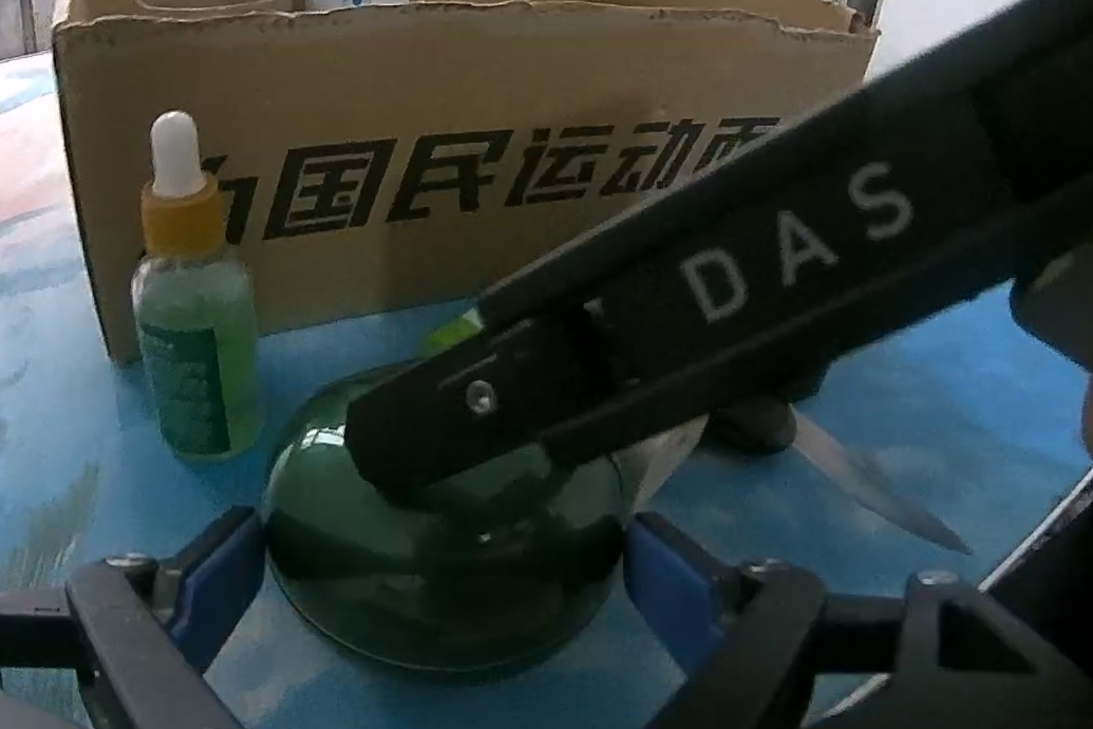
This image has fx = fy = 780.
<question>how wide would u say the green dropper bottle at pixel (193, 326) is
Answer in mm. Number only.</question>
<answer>29</answer>
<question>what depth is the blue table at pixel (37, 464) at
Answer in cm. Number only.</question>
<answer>19.6</answer>
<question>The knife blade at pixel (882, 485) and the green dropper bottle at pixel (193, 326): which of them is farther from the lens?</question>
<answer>knife blade</answer>
